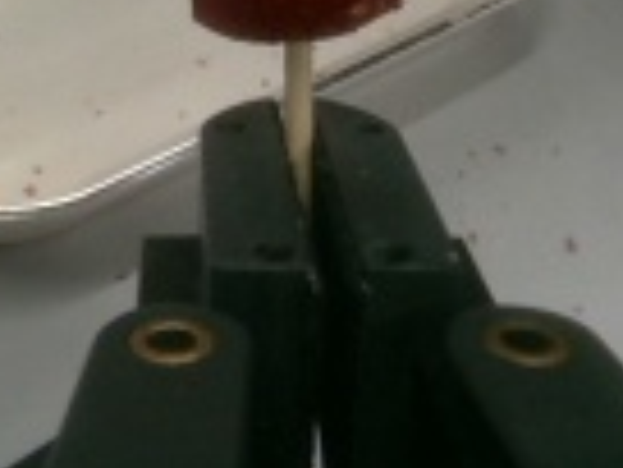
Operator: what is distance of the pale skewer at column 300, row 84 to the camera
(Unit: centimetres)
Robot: I'd say 9.0 centimetres.
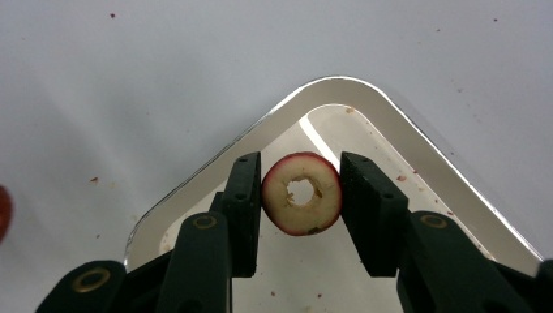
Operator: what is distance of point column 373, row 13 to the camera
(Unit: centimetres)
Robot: I'd say 15.4 centimetres.
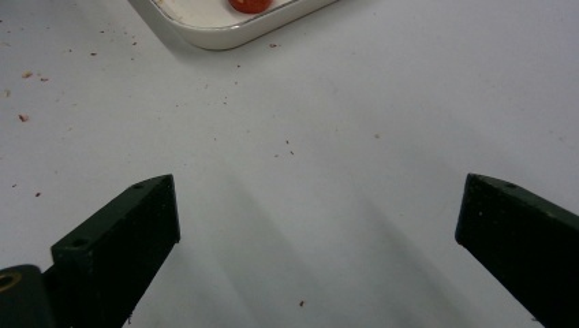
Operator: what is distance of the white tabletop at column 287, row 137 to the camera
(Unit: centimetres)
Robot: I'd say 14.2 centimetres.
